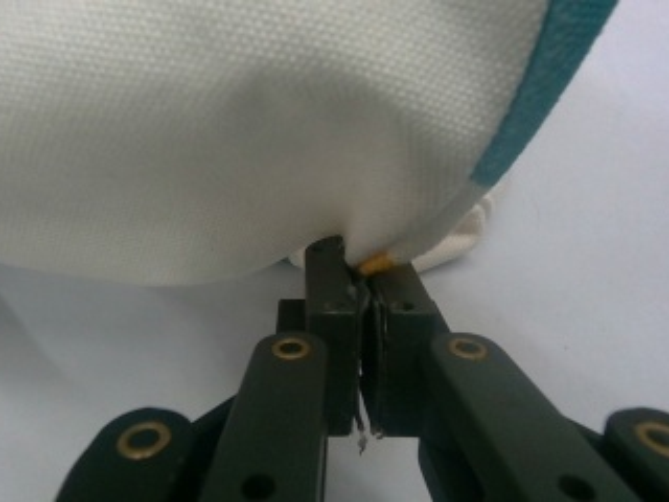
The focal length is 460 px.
How far away from the viewer does point (x=19, y=28) sit?
A) 108 millimetres B) 61 millimetres C) 337 millimetres D) 190 millimetres
B)

Distance of point (x=356, y=197) from the lens?
A) 166 millimetres B) 22 millimetres C) 85 millimetres D) 43 millimetres
C)

Point (x=584, y=467) — depth?
A) 15 millimetres B) 49 millimetres C) 27 millimetres
B)

checking depth order, point (x=3, y=55) or point (x=573, y=364) nearer the camera?
A) point (x=3, y=55) B) point (x=573, y=364)
A)

Please give distance of point (x=584, y=467) from point (x=19, y=28).
A) 90 millimetres B) 132 millimetres
A)

